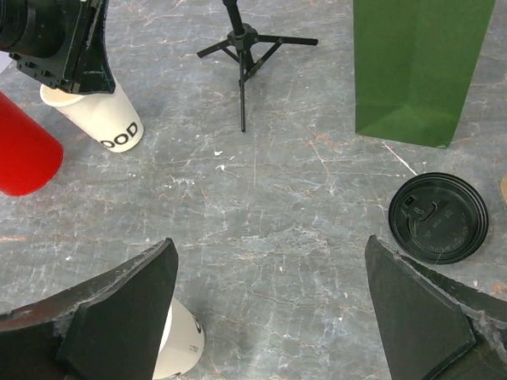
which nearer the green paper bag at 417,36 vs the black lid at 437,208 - The green paper bag
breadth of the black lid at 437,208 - 9.3 centimetres
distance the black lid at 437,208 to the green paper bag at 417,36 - 16.5 centimetres
